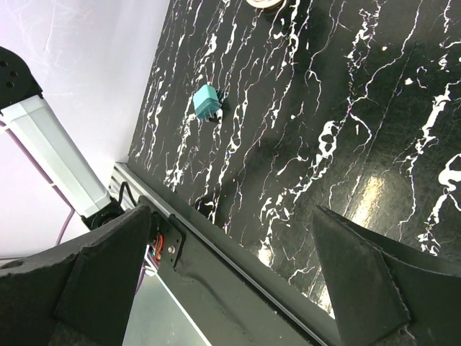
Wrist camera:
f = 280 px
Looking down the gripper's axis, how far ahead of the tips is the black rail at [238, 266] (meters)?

Counting only the direction the gripper points, the black rail at [238, 266] is ahead of the jaw tips by 0.088 m.

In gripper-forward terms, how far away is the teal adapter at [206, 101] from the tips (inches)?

Depth-wise, along the approach, the teal adapter at [206, 101] lies in front of the fingers by 12.7 in.

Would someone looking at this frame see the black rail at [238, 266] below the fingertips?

Yes.

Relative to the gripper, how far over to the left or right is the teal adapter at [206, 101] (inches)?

The lateral move that lines the hand up with the teal adapter at [206, 101] is 1.7 in left.

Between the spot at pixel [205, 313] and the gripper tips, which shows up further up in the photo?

In the photo, the gripper tips appear further up.

